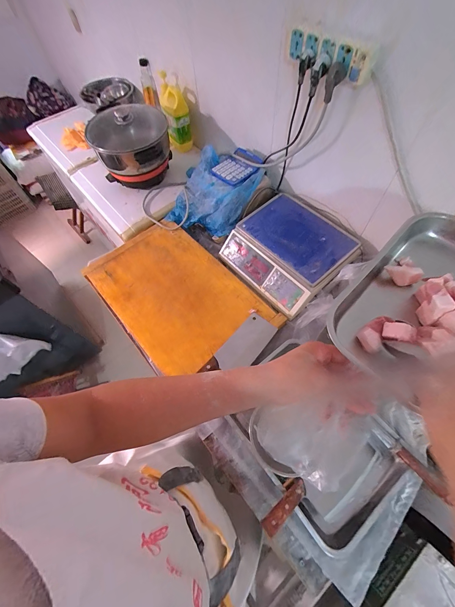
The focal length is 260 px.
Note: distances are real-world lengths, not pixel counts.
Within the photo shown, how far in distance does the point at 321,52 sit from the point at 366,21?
0.107m

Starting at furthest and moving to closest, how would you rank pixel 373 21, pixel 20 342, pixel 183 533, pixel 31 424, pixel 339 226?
pixel 20 342 → pixel 339 226 → pixel 373 21 → pixel 183 533 → pixel 31 424

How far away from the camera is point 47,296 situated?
1694 mm

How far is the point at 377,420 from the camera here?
14.72 inches

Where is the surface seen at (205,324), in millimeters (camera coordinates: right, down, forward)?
(-65, 61, 767)

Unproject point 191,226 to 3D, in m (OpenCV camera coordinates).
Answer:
(-0.130, -0.281, 0.960)

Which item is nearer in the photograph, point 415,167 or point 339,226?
point 415,167

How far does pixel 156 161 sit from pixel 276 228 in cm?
50.4

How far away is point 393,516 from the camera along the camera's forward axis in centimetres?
57.2

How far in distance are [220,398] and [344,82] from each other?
2.287 ft

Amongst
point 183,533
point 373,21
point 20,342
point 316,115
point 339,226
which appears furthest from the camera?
point 20,342

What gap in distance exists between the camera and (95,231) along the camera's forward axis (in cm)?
207.9

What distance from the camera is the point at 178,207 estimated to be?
0.974 m

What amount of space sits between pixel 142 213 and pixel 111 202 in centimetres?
13.0

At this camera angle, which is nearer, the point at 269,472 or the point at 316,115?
the point at 269,472

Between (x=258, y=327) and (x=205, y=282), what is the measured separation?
0.228 m

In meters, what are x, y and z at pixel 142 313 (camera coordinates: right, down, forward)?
(-0.254, 0.031, 0.788)

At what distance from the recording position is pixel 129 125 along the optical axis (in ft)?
3.068

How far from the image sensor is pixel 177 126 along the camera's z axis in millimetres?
1114

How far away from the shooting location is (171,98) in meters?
1.042

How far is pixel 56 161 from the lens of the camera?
4.079ft

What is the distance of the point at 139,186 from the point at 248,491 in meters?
1.079
